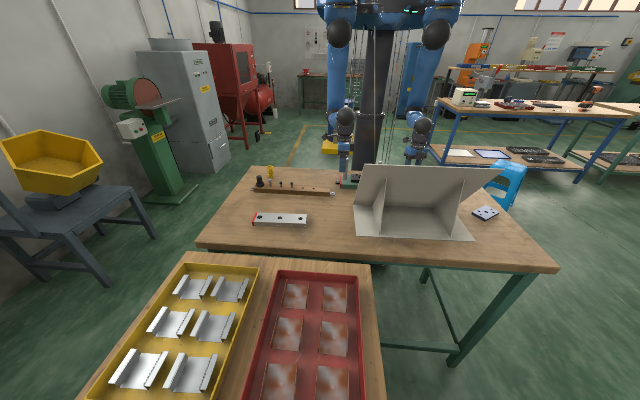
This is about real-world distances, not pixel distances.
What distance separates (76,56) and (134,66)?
559mm

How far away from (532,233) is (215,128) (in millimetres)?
3651

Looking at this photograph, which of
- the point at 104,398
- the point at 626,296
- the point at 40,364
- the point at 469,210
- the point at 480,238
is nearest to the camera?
the point at 104,398

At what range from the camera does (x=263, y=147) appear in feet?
12.307

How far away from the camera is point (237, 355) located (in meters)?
0.493

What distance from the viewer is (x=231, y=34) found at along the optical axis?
4283mm

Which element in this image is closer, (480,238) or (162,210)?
(480,238)

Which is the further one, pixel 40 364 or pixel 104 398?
pixel 40 364

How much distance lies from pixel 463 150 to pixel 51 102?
430.5 cm

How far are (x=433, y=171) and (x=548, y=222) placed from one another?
2481 mm

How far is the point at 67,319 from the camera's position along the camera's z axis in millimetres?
1393

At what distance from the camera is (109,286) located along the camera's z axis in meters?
1.568

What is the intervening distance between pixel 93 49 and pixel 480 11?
650.9 centimetres

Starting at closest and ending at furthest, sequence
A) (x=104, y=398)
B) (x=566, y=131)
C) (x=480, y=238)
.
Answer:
(x=104, y=398)
(x=480, y=238)
(x=566, y=131)

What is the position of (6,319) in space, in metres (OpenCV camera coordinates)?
(-1.937, 0.738, 1.387)

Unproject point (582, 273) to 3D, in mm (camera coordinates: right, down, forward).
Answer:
(2029, 568, 1736)

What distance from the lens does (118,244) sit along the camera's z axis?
6.276 ft

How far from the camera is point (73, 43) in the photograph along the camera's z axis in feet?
5.764

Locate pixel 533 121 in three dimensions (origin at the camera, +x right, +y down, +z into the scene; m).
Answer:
(5.074, -1.865, 5.337)

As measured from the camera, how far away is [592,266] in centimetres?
179.3

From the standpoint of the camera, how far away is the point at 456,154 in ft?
10.058

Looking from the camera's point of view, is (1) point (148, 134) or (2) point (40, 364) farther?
(1) point (148, 134)

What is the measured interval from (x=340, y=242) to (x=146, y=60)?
282.8cm
